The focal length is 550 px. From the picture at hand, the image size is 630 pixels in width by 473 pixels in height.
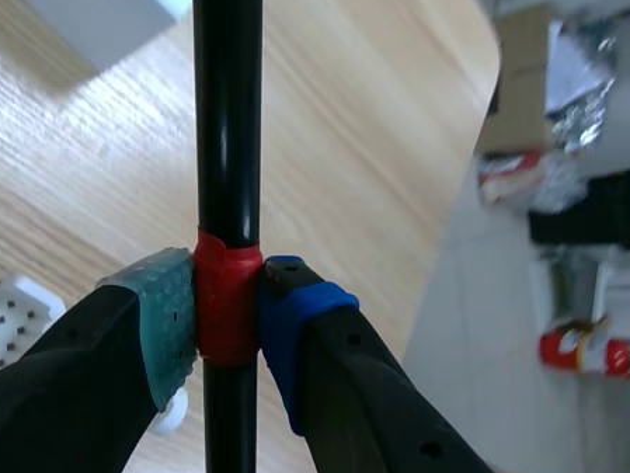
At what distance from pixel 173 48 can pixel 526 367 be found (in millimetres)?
2189

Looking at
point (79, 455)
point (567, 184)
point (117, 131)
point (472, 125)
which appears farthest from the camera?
point (567, 184)

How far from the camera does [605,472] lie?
109.29 inches

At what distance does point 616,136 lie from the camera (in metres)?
2.103

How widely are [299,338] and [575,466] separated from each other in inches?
114.26

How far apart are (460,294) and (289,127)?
1.609 m

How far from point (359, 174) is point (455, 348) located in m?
1.540

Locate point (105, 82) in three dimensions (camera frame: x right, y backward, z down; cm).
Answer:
(-10.9, -28.3, -8.1)

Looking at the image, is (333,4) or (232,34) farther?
(333,4)

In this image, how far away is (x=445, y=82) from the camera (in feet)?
1.667

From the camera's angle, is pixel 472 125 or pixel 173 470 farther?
pixel 472 125

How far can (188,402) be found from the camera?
30.9cm

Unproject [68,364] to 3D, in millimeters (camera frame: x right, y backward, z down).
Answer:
(-34, -73, 18)

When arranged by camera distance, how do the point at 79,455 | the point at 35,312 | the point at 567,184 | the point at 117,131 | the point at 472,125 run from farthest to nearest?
the point at 567,184
the point at 472,125
the point at 117,131
the point at 35,312
the point at 79,455

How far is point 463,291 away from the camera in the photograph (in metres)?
1.884

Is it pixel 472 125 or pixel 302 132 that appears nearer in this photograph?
pixel 302 132

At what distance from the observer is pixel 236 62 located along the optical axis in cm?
9.5

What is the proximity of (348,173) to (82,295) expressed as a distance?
216 millimetres

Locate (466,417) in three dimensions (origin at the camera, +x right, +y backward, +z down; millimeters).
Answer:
(518, -1888, 621)

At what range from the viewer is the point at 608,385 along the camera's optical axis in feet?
9.283

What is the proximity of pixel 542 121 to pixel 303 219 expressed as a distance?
1.580 m

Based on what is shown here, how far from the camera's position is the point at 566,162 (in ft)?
6.216

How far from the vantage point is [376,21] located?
1.448 ft
